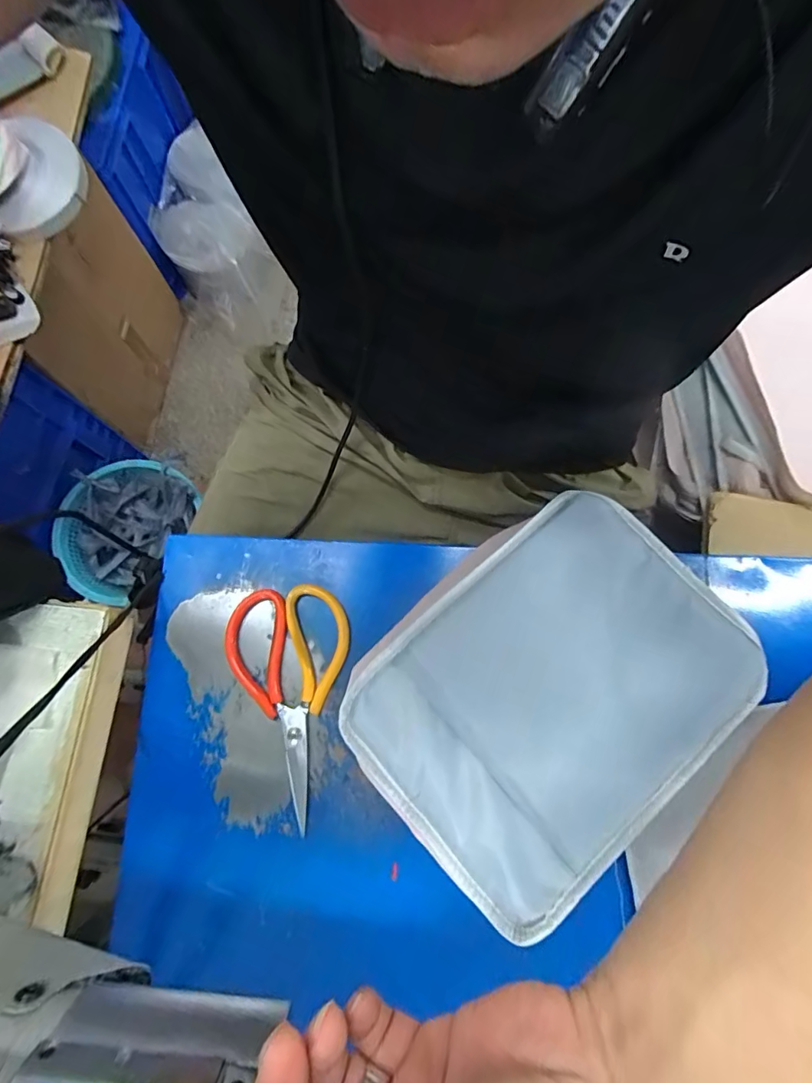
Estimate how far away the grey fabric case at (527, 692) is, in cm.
40.6
